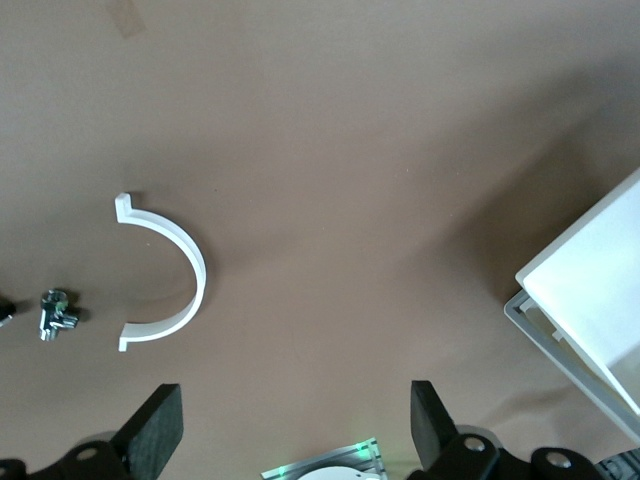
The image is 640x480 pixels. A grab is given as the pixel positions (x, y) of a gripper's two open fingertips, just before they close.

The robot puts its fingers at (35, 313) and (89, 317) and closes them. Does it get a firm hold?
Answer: Yes

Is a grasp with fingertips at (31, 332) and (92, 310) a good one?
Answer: Yes

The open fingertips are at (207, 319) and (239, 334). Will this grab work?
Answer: No

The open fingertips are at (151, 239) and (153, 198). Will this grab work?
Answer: Yes

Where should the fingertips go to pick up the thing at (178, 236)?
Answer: [[188, 282], [214, 284]]

